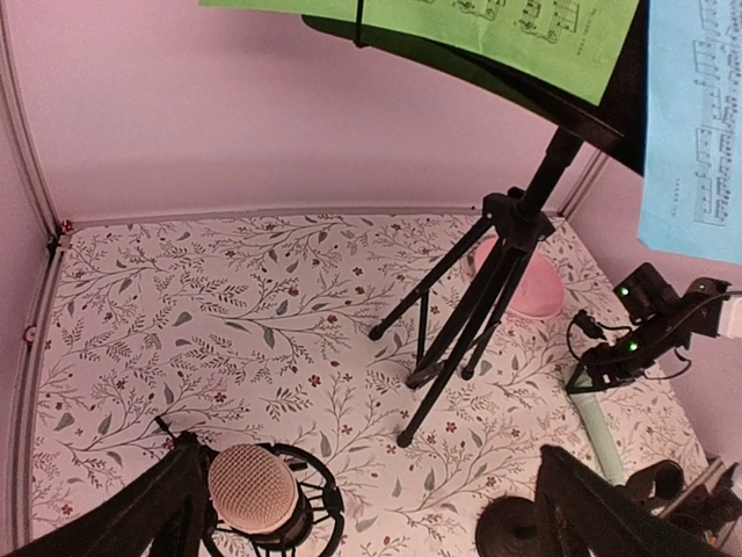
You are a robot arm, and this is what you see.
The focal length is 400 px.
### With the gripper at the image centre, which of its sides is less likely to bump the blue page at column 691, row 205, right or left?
left

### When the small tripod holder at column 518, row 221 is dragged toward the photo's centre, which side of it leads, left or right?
left

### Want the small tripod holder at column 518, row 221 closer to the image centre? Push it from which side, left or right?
right

